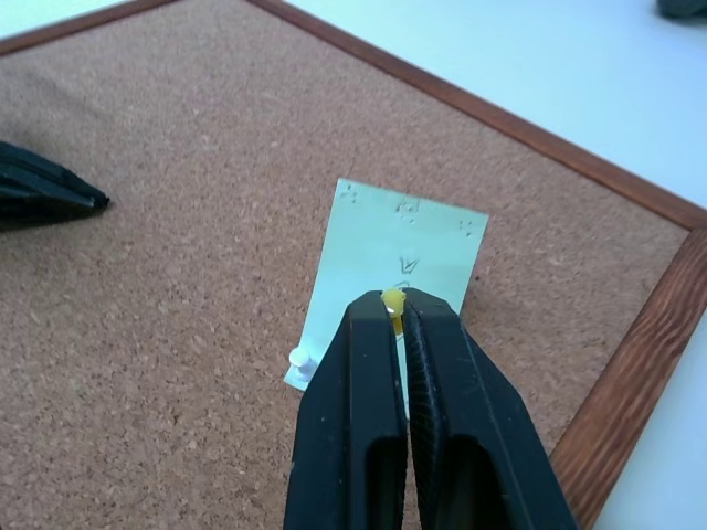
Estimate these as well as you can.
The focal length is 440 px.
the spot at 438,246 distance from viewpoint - 144 mm
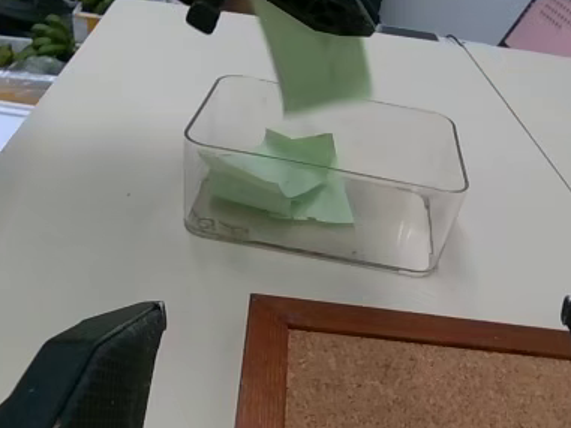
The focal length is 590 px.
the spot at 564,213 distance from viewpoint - 382 mm
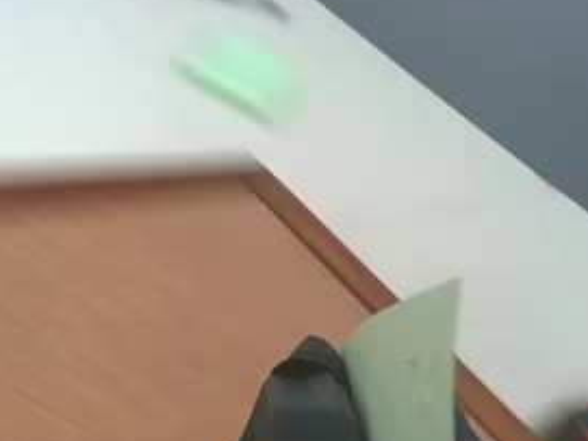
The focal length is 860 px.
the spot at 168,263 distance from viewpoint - 281 mm
